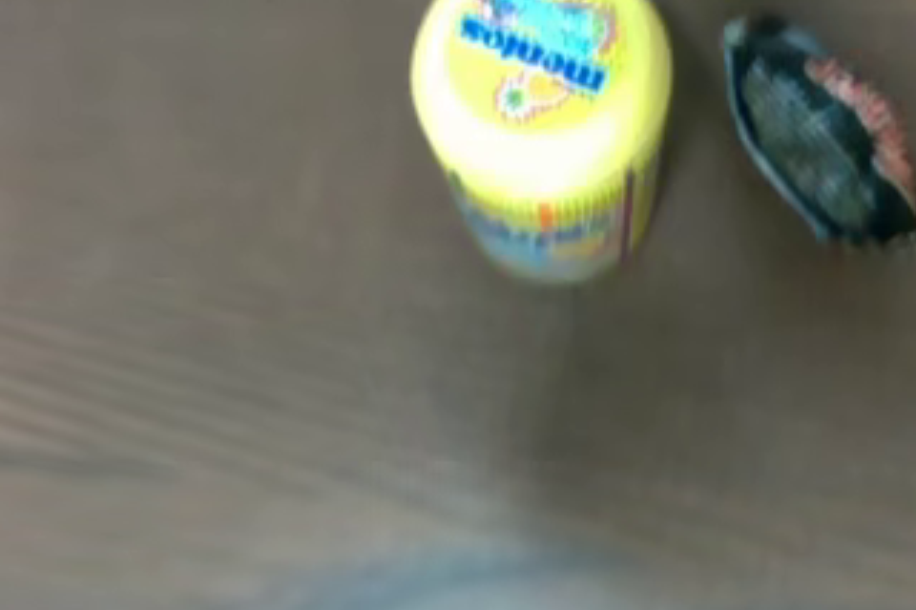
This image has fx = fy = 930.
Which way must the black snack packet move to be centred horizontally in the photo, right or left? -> Left
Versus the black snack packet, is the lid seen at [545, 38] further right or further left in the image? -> Left
